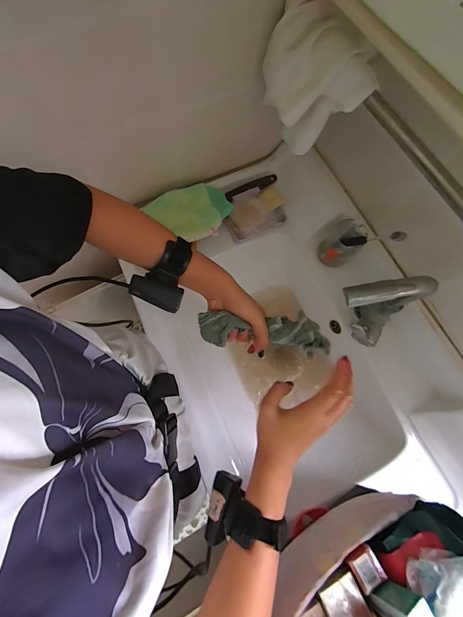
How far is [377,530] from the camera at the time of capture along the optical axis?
376mm

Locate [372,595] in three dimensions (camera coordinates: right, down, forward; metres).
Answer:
(0.141, 0.286, 0.347)

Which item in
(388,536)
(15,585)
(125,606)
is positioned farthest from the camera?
(388,536)

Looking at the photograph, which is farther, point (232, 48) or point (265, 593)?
point (232, 48)

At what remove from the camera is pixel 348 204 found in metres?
0.61

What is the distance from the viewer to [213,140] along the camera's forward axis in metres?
0.53

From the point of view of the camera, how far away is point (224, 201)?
0.60 meters

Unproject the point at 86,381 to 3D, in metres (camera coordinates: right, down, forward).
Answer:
(-0.125, 0.060, 0.257)

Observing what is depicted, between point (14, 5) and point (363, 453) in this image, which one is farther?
point (363, 453)

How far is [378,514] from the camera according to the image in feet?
1.30

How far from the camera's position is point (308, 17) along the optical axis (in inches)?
14.22

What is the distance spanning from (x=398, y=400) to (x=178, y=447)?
0.43m

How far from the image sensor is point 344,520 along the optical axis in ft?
1.41

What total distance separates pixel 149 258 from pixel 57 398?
0.676 ft

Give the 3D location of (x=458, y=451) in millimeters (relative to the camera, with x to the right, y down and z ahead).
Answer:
(373, 230, 551)

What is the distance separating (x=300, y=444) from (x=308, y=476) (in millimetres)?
272

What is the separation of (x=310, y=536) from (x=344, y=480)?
0.532 feet

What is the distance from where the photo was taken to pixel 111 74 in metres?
0.36

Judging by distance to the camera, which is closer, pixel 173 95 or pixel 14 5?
pixel 14 5

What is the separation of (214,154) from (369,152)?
0.964 ft

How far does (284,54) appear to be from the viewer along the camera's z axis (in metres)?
0.39

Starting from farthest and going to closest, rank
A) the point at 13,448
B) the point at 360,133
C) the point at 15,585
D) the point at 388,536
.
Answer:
the point at 360,133 → the point at 388,536 → the point at 13,448 → the point at 15,585

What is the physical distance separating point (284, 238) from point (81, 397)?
51.9 cm
